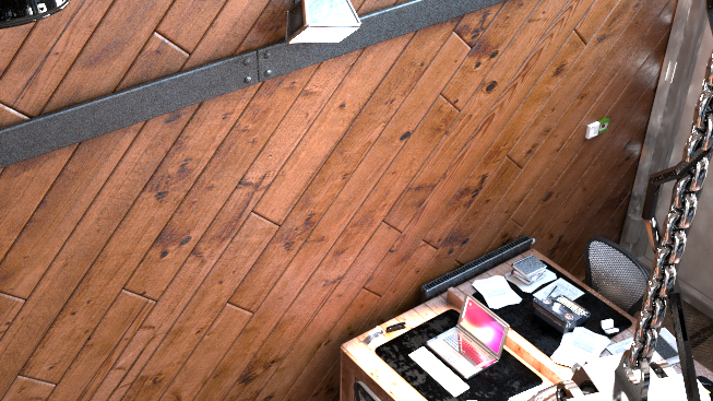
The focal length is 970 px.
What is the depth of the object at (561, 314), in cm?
634.4
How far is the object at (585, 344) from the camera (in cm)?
615.0
